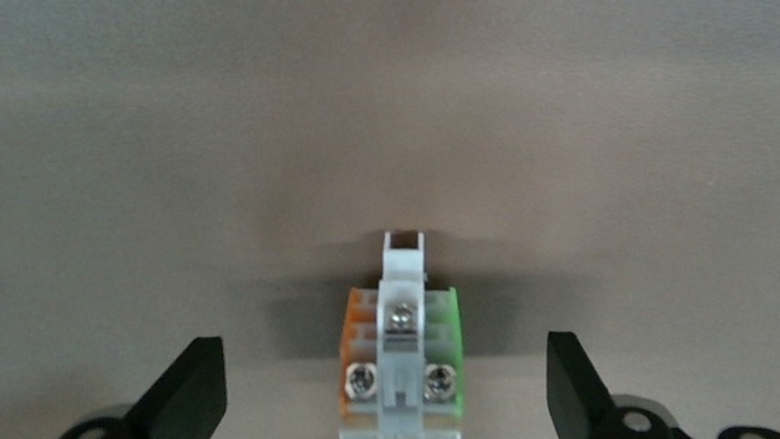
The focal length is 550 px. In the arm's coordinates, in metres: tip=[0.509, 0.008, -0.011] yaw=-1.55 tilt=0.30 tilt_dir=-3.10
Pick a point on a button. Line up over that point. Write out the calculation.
Button: pixel (401, 360)
Going straight down, the gripper lands at: (389, 346)
Gap right in the picture ≈ 0.006 m
Gap up in the picture ≈ 0.027 m (measured in the arm's xy plane; from this camera angle, the point appears below the landing spot)
Picture right, in the arm's axes = (cos(yaw), sin(yaw)) = (cos(-1.55), sin(-1.55)) = (0.021, -1.000)
Picture up, in the arm's axes = (-sin(yaw), cos(yaw)) = (1.000, 0.021)
Move = gap right × picture right + gap up × picture up = 0.006 × (0.021, -1.000) + 0.027 × (1.000, 0.021) = (0.027, -0.005) m
Target = tip + move = (0.509, 0.008) + (0.027, -0.005) = (0.536, 0.003) m
Length of the move = √(0.027² + (-0.005)²) = 0.027 m
Lined up to begin with (within 0.02 m)? 0.027 ≥ 0.02, so no
